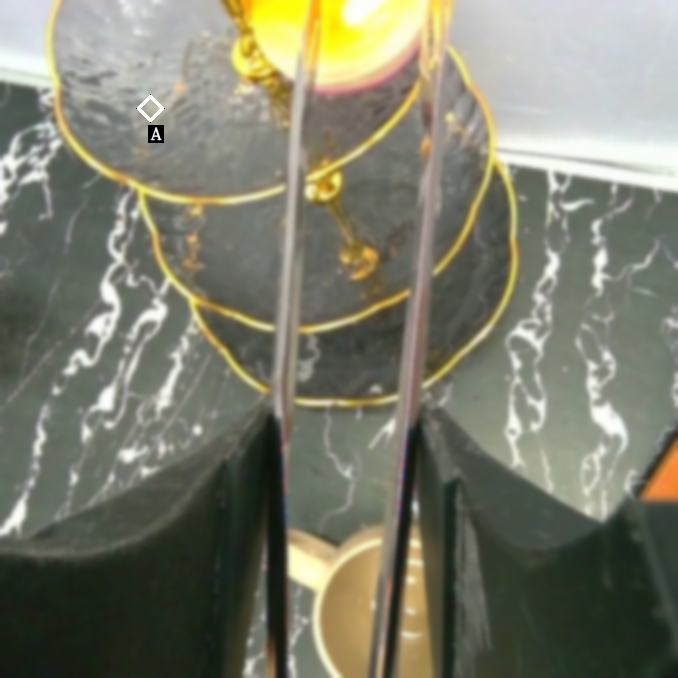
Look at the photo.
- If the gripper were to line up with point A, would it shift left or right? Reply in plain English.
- Left, that's it.
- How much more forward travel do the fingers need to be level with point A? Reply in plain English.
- Looks like 0.142 m.
